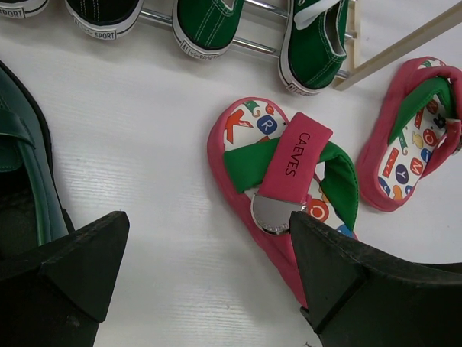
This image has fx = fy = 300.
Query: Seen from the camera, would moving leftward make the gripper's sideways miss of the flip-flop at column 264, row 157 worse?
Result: Yes.
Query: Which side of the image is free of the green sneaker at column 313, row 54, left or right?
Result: Left.
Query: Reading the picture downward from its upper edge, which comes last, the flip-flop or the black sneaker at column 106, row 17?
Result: The flip-flop.
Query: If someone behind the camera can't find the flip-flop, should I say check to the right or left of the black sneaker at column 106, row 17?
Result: Right.
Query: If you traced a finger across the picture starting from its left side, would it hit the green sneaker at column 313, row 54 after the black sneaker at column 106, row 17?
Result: Yes.
